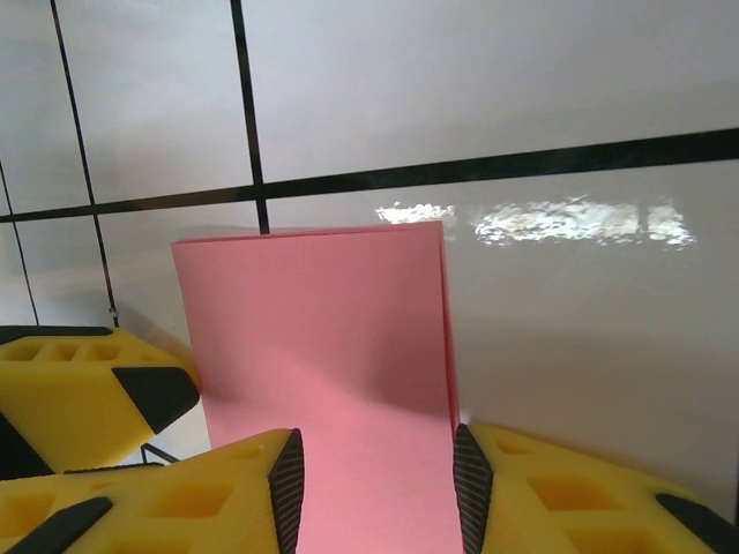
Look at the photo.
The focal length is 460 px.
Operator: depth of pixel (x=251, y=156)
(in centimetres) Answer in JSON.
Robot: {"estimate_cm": 11}
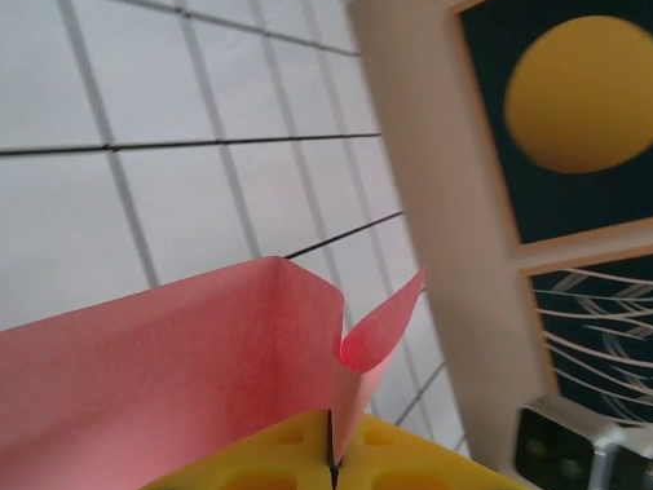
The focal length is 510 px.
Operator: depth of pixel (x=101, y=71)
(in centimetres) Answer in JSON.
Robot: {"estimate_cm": 31}
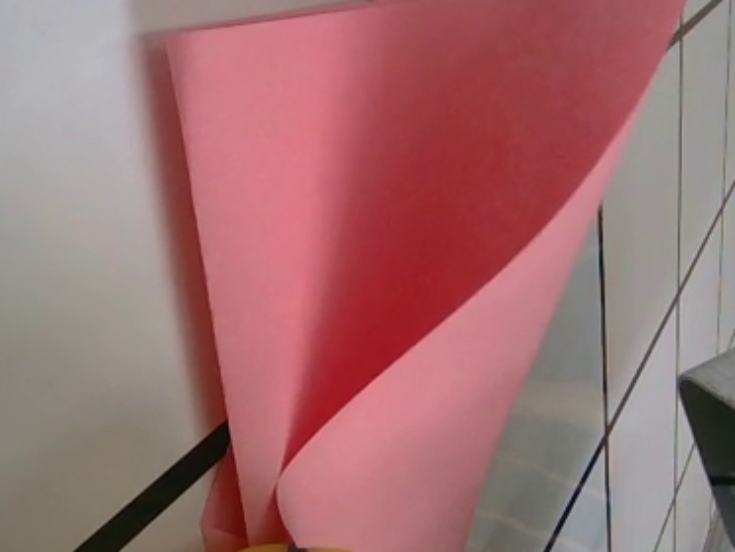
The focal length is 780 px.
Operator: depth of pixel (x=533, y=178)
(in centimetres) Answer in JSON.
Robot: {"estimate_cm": 11}
